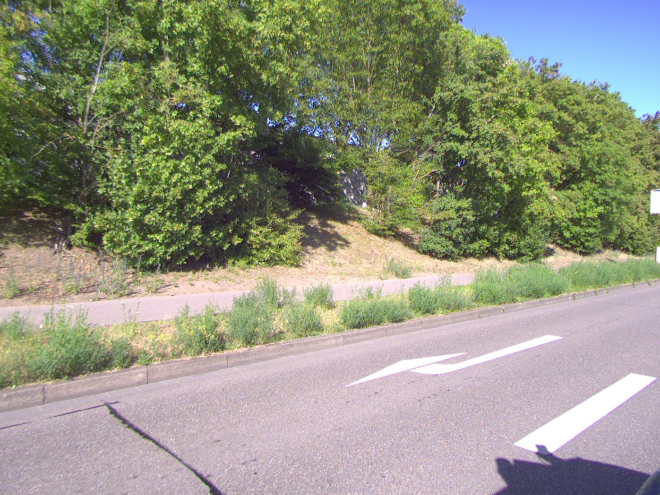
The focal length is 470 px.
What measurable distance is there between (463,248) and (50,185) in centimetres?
1464

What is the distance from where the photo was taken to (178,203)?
33.6 feet

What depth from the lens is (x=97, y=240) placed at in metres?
10.8

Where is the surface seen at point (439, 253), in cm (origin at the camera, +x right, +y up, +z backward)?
(424, -21, -1870)

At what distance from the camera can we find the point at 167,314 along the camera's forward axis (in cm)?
719

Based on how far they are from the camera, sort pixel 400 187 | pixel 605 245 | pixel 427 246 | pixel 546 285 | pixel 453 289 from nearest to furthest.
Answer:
1. pixel 453 289
2. pixel 546 285
3. pixel 427 246
4. pixel 400 187
5. pixel 605 245

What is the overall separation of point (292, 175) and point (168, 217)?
277 inches

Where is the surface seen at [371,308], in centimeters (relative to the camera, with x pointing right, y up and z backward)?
(67, -96, -776)

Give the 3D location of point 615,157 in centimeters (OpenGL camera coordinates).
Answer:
(1654, 503, -2855)

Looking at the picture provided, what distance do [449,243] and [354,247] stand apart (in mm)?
4169

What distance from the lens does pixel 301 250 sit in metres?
14.2

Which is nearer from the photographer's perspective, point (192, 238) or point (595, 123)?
point (192, 238)

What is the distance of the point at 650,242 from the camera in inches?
1438

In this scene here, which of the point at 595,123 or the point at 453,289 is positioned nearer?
the point at 453,289

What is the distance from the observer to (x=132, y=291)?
9045mm

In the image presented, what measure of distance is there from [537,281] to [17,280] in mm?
11183

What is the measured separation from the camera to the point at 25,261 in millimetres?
9063

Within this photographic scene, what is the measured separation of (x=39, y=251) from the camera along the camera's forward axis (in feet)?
31.2

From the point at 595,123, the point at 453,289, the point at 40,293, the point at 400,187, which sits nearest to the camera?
the point at 40,293

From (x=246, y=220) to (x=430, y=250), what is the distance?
9.11 metres

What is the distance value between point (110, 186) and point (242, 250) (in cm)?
375

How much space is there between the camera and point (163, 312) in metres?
7.24

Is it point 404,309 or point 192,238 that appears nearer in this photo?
point 404,309
